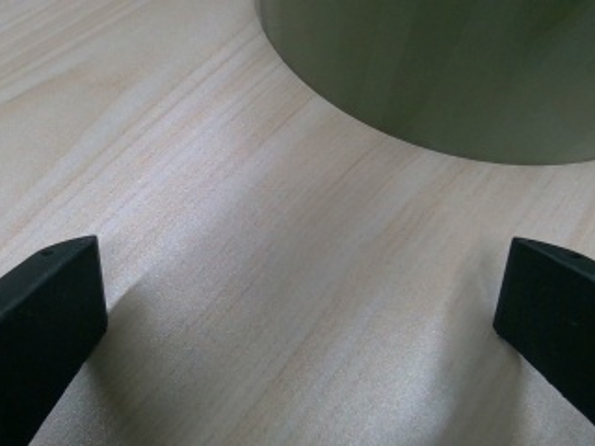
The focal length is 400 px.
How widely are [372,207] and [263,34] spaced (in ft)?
0.250

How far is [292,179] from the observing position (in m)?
0.115

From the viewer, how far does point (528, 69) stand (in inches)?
3.59

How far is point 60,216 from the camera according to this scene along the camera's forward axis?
10.4cm

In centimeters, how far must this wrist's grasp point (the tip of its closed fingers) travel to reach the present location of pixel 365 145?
3.7

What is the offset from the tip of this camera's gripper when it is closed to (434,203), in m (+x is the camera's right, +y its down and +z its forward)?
(0.037, -0.012, 0.003)

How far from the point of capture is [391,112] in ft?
0.383

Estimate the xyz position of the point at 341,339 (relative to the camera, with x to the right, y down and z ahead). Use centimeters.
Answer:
(1.0, 2.7, 9.6)

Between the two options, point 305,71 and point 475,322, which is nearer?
point 475,322

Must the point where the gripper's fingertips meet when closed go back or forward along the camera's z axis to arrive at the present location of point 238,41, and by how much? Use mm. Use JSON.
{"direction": "forward", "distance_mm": 26}

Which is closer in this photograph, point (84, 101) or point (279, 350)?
point (279, 350)

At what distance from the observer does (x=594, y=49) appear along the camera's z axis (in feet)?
0.279

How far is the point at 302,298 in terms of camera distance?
0.100 metres

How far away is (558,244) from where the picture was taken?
0.113 metres

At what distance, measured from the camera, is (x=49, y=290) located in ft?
0.203

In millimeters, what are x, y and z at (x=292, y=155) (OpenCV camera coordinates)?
(-2, -20, 119)

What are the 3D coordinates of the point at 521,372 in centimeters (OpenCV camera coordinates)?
(5.1, 3.4, 9.7)

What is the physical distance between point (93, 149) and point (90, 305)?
0.059 metres

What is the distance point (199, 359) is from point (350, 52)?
87 mm

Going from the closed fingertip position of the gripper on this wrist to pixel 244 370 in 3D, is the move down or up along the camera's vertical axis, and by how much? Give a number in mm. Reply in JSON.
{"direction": "down", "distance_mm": 27}

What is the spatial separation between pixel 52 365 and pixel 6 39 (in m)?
0.129

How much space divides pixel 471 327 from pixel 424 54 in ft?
0.216

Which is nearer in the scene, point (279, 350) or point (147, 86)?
point (279, 350)

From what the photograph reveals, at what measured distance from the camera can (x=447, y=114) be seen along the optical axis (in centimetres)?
10.9
